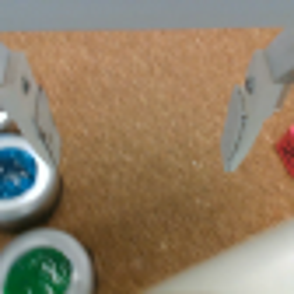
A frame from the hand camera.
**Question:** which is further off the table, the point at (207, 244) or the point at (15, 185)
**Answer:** The point at (15, 185).

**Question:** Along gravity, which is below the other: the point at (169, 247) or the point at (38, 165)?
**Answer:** The point at (169, 247).

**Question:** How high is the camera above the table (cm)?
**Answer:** 29 centimeters.

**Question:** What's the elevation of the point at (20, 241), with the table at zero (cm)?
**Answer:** 4 centimeters.

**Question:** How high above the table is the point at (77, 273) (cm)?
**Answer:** 4 centimeters.

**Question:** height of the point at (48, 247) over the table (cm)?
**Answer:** 4 centimeters.

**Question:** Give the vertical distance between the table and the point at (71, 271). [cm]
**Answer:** 4 centimeters.

